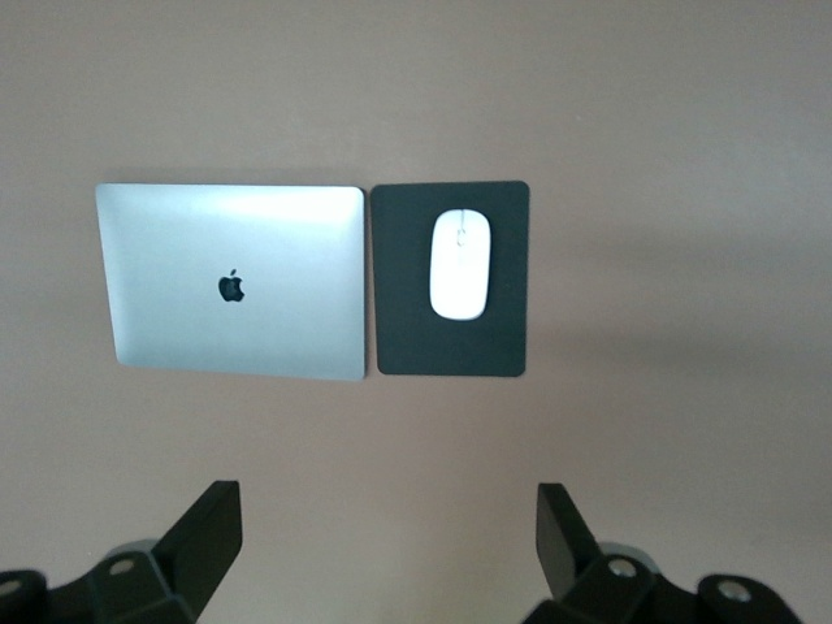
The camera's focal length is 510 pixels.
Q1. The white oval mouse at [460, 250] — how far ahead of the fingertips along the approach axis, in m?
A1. approx. 0.368 m

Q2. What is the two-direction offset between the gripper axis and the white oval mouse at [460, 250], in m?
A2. 0.052 m to the right / 0.100 m up

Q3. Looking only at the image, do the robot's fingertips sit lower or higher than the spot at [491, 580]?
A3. higher

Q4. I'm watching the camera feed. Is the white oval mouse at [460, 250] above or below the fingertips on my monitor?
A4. above

